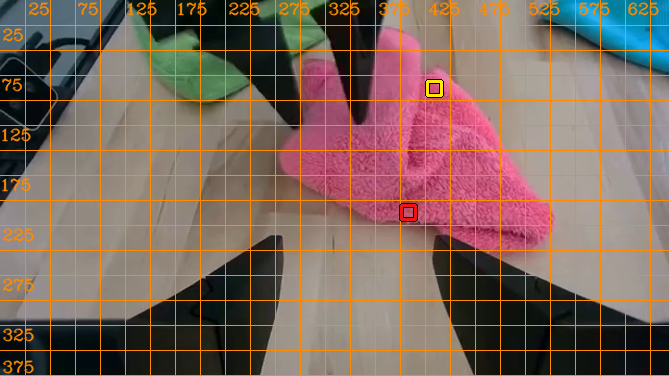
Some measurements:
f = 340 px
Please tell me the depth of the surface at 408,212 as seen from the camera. Around 210 millimeters
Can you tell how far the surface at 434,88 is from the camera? Around 245 millimeters
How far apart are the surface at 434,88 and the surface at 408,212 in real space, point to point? Around 98 millimeters
